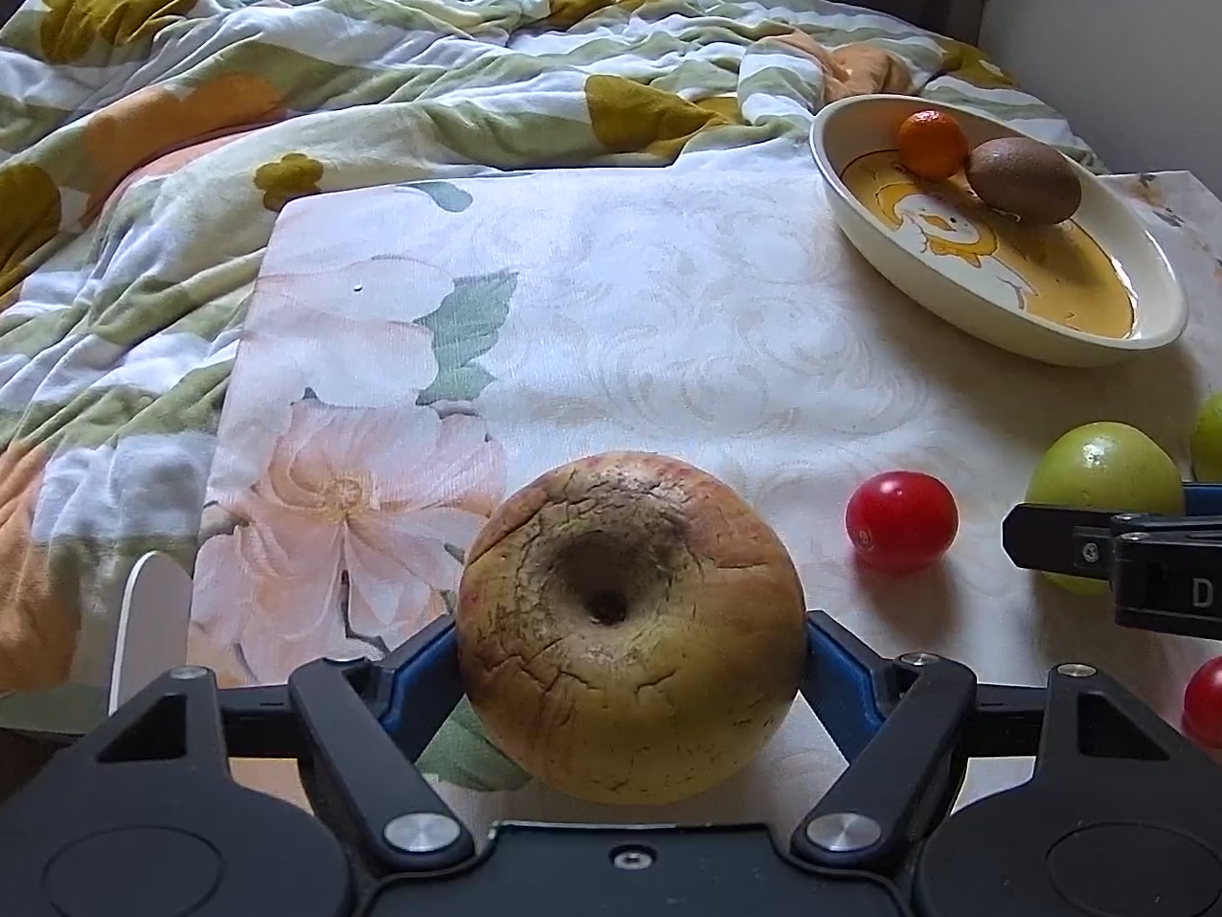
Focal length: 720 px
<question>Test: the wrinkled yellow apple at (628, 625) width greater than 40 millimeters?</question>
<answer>yep</answer>
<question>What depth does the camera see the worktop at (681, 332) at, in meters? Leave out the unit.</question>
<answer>0.25</answer>
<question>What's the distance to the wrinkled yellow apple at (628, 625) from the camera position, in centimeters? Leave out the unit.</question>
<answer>12</answer>
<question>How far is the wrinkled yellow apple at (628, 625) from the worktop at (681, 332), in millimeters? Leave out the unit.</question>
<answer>148</answer>
